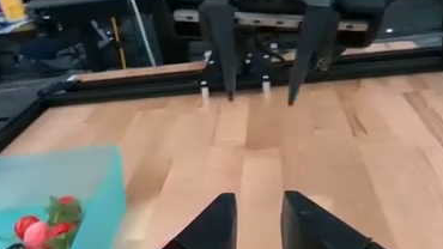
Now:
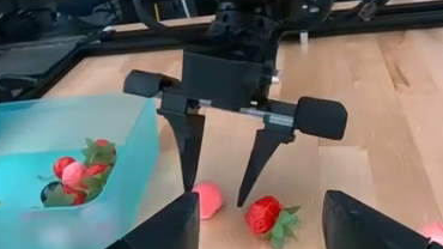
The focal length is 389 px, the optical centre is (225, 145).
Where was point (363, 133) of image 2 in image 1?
[326, 181]
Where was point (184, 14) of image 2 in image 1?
[150, 63]
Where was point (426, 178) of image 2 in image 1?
[387, 227]
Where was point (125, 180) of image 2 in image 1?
[90, 241]
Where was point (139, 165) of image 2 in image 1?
[105, 224]
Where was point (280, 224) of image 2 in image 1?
out of view
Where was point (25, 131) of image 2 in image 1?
out of view
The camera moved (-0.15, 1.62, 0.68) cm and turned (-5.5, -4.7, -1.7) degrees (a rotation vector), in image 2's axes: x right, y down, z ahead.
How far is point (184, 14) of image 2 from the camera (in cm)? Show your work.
Match in image 1: (150, 63)
Lens distortion: small
Corrected for the turn = (150, 63) rotated by (5.5, 4.7, 1.7) degrees = (184, 23)
Parallax in y = 23 - 14 = 9 px, too small to triangulate
Depth ≈ 101.1 cm
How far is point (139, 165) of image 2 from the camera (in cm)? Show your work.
Match in image 1: (105, 224)
Lens distortion: small
Corrected for the turn = (105, 224) rotated by (5.5, 4.7, 1.7) degrees = (139, 181)
Parallax in y = 181 - 165 = 16 px
Pixels from centre = 181 - 145 = 36 px
Depth = (focal length × move down - pixels from centre × move ahead) / parallax = (389 × 1.62 - 36 × 0.68) / 16 = (630.18 - 24.48) / 16 = 605.7 / 16 = 37.9 cm
